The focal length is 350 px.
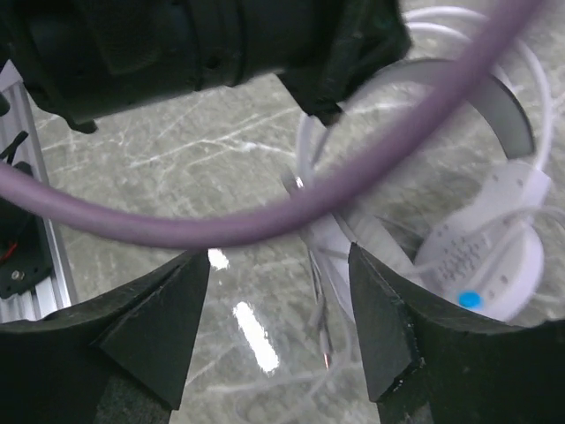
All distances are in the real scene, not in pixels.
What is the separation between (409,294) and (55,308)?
1.459 feet

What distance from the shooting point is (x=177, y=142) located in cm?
45.2

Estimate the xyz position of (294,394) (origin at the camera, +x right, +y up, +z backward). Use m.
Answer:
(0.005, -0.160, -0.301)

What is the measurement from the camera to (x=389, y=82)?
231mm

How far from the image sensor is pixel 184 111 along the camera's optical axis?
47.0 centimetres

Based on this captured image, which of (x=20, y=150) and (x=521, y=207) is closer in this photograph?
(x=521, y=207)

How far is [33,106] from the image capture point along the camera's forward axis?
0.568 m

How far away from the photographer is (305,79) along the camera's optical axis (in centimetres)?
17.6

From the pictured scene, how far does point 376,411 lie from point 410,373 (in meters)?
0.039

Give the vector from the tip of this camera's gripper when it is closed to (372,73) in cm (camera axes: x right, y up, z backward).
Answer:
(5.7, 10.3, -6.6)

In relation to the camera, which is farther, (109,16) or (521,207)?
(521,207)

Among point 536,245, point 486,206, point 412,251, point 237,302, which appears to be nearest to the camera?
point 536,245

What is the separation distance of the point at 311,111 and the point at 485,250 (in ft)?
0.532

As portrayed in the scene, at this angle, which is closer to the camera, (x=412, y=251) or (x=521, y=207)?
(x=521, y=207)

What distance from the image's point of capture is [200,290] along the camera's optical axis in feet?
0.452

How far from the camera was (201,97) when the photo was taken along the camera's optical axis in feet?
1.546

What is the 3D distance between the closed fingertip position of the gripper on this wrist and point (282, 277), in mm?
201

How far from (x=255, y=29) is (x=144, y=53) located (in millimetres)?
43

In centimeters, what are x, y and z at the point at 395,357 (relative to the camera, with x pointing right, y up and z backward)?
(2.6, -3.6, -8.4)

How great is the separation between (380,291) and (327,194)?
0.109ft

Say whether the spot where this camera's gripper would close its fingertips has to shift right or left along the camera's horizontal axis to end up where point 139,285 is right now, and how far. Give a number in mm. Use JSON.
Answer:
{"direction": "left", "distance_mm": 37}

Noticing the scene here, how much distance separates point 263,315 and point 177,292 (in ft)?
0.776

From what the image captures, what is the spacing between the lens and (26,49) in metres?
0.103

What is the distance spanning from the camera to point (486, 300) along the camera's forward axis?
0.220 meters

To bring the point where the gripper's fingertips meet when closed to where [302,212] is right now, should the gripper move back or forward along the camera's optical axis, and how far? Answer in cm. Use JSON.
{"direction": "back", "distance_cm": 6.4}

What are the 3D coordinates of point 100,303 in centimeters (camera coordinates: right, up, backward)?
(-4.7, -2.3, -8.6)

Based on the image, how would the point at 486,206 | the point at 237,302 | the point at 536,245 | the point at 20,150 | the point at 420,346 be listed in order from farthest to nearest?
the point at 20,150 > the point at 237,302 > the point at 486,206 > the point at 536,245 > the point at 420,346
